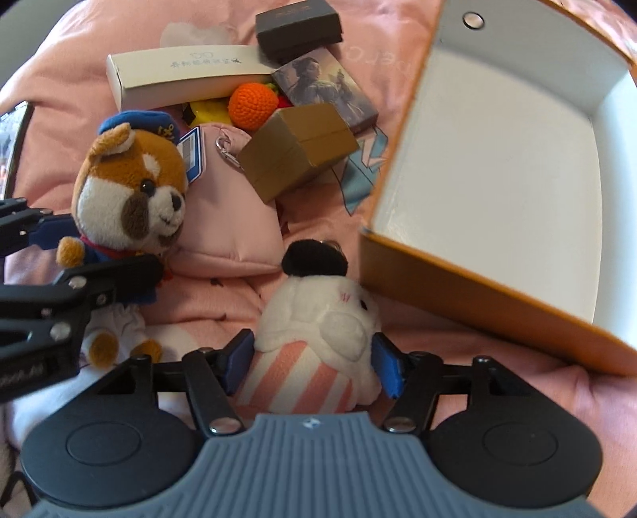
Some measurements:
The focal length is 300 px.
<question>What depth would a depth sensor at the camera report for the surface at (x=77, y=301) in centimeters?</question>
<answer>Estimated at 8.4 centimeters.</answer>
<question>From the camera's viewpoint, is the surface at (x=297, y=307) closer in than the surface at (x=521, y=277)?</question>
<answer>Yes.</answer>
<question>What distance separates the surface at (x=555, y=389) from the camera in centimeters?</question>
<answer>Maybe 12.6 centimeters.</answer>
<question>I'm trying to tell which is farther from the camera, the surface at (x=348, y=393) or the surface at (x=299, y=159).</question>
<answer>It's the surface at (x=299, y=159).</answer>
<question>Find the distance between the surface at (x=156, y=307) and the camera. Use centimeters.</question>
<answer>The depth is 15.7 centimeters.</answer>
